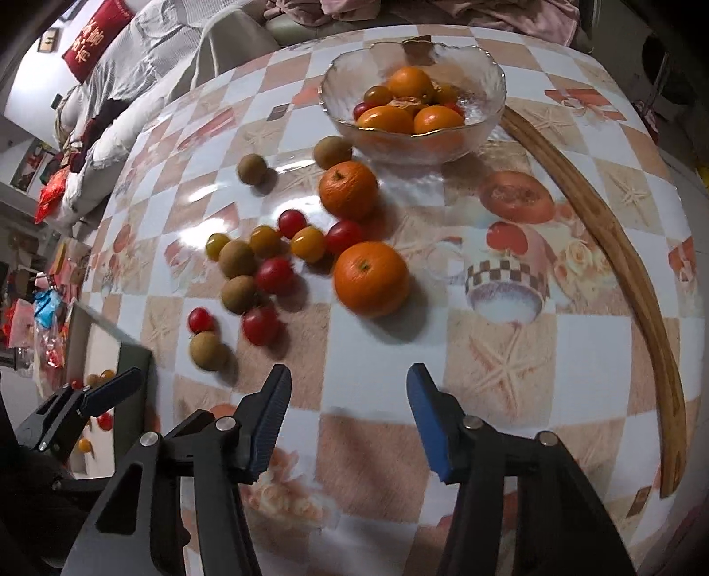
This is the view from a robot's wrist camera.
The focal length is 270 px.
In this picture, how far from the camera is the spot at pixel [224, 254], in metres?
Around 0.163 metres.
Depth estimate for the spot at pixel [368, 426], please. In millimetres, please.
Around 137 millimetres.
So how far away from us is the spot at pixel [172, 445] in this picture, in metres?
Around 0.063 metres.
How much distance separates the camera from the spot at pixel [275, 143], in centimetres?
Around 20.6 centimetres.
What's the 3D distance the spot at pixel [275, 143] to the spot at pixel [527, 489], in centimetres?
Around 27.0 centimetres.
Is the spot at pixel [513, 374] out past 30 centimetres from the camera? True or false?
False.
